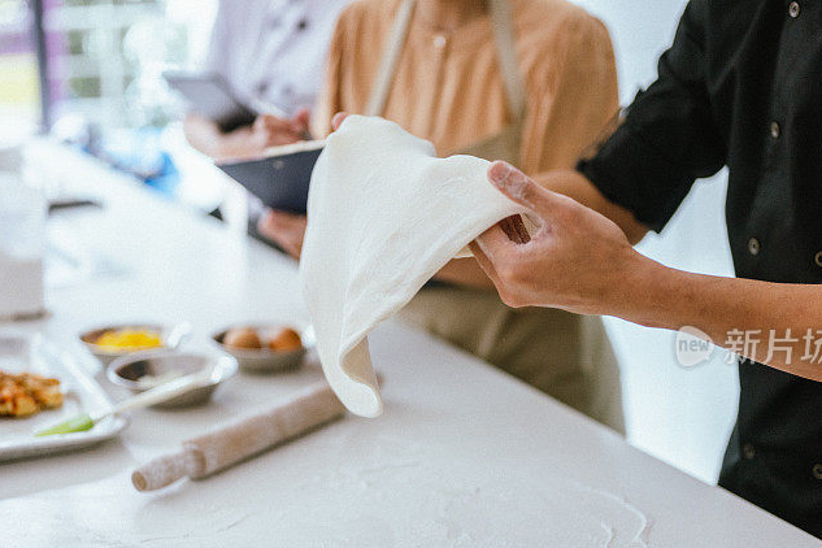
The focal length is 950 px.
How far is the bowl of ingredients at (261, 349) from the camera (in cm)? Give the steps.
Edges: (215, 343), (309, 343)
Actual span ≈ 15.4 cm
Apparent span = 309 − 215 = 94 px
Depth = focal length × actual span ÷ apparent span = 950 × 15.4 ÷ 94 = 155.6 cm
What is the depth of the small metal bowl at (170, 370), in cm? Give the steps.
Edges: (106, 372), (235, 372)
Actual span ≈ 19.9 cm
Apparent span = 235 − 106 = 129 px
Depth = focal length × actual span ÷ apparent span = 950 × 19.9 ÷ 129 = 146.6 cm
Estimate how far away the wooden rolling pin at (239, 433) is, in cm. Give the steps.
Edges: (133, 487), (339, 400)
Actual span ≈ 29.1 cm
Apparent span = √((339 − 133)² + (487 − 400)²) = 224 px
Depth = focal length × actual span ÷ apparent span = 950 × 29.1 ÷ 224 = 123.4 cm
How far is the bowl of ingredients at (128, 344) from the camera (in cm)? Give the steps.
Edges: (88, 350), (189, 324)
Actual span ≈ 17.5 cm
Apparent span = √((189 − 88)² + (350 − 324)²) = 104 px
Depth = focal length × actual span ÷ apparent span = 950 × 17.5 ÷ 104 = 159.9 cm
